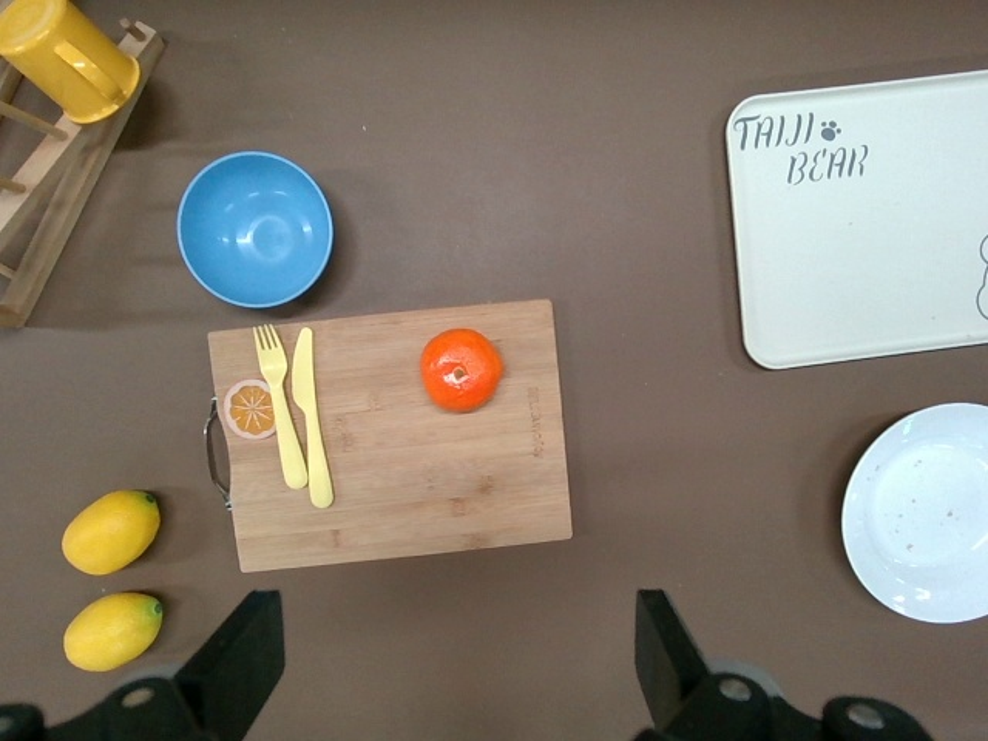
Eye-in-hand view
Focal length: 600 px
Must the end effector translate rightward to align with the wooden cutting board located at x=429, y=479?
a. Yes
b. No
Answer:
b.
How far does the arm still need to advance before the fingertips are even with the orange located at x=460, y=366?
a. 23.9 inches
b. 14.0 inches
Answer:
b.
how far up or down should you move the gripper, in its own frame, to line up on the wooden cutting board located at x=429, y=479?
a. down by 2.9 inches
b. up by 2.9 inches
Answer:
a.
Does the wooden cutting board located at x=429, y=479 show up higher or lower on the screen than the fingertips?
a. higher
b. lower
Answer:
a.
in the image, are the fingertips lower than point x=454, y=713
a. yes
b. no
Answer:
b.
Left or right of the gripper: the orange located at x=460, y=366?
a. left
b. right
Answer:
a.
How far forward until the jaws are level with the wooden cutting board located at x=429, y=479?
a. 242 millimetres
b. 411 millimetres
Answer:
b.
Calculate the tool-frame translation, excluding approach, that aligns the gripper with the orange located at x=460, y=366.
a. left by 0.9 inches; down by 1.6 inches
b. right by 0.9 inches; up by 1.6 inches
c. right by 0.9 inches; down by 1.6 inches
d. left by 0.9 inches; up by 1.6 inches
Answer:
d.
